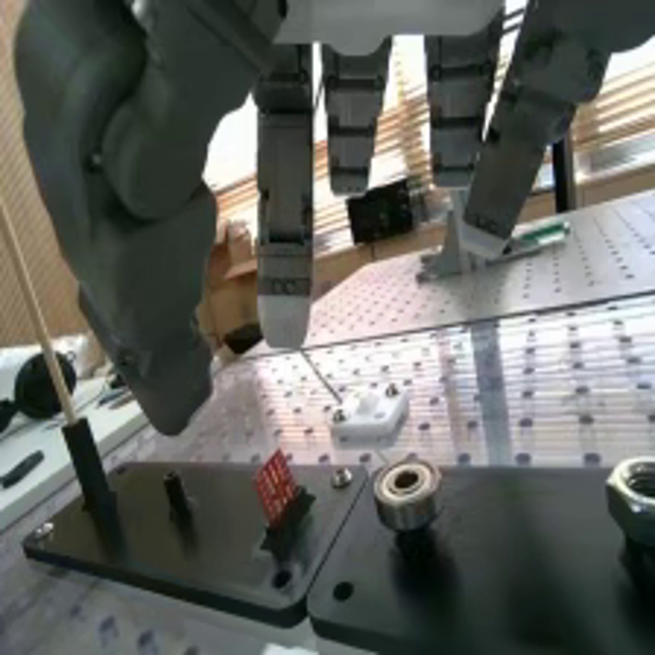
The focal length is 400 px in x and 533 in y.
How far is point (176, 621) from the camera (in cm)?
15.5
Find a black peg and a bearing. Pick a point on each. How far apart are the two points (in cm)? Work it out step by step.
Black peg: at (176, 492), depth: about 20.4 cm
Bearing: at (407, 495), depth: about 13.6 cm
Offset in the image plane: about 10.7 cm
Depth offset = 20.4 - 13.6 = 6.8 cm
Distance = sqrt(offset in the image plane^2 + depth offset^2) = sqrt(10.7^2 + 6.8^2) = 12.7 cm
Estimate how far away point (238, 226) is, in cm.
348.4
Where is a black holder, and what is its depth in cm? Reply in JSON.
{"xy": [290, 524], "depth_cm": 16.7}
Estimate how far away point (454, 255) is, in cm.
50.3
